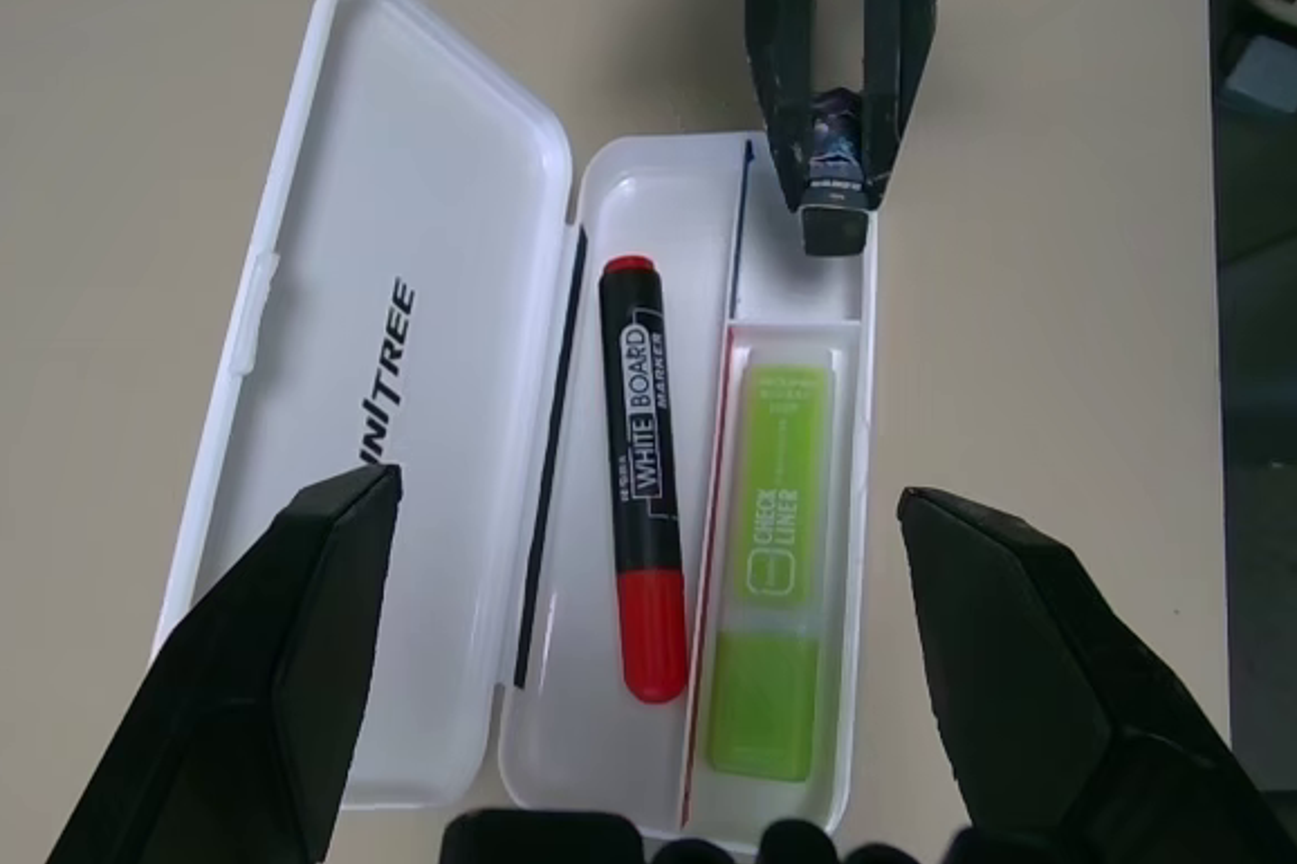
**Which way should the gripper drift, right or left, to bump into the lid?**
left

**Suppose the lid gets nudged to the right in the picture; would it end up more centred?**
yes

